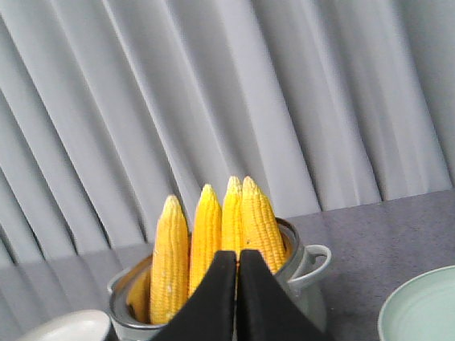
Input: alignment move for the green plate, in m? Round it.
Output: 0.22 m to the right, 0.23 m down
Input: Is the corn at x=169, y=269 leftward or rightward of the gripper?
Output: left
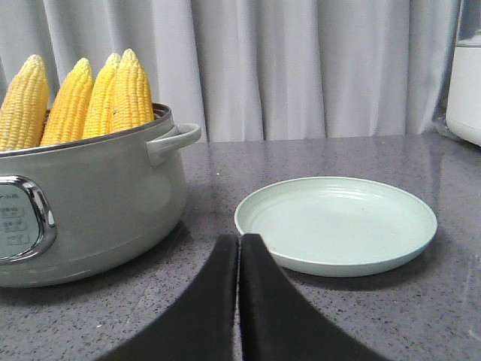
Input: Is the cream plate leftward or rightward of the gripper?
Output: right
